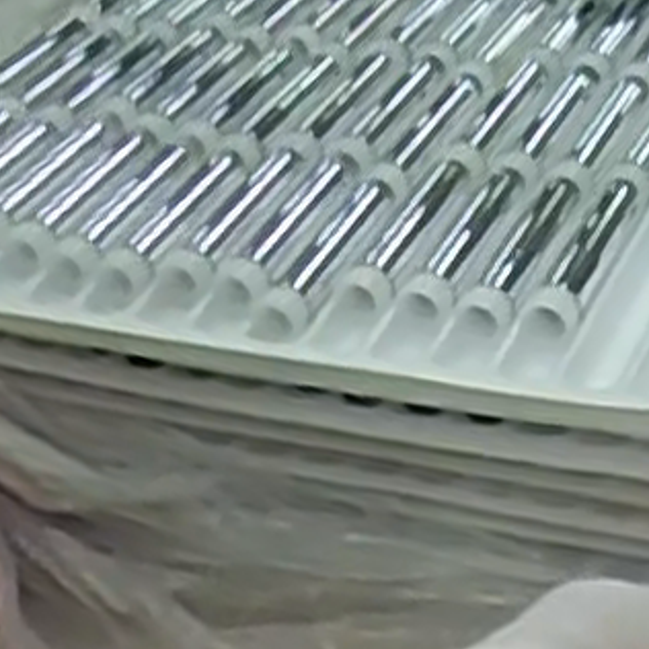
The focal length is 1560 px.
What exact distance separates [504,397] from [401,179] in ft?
0.310

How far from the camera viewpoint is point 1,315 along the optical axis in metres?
0.437

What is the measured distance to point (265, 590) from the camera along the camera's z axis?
0.432 metres

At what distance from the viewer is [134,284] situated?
0.432 meters

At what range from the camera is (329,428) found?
0.418 meters

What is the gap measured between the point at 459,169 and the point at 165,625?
15.0 cm

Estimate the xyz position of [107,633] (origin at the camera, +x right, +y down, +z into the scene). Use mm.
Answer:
(-58, 83, 430)

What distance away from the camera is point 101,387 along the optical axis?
44.8 centimetres

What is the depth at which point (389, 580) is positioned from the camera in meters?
0.423

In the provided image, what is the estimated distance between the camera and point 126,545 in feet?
1.481

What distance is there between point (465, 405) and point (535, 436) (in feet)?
0.063

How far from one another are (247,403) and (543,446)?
0.278 ft

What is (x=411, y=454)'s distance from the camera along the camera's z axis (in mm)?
411

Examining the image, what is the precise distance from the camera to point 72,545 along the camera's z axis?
1.468 feet

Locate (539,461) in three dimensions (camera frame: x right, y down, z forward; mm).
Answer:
(54, 34, 391)

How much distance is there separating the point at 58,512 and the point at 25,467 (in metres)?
0.016

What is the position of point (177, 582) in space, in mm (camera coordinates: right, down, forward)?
(-40, 71, 436)
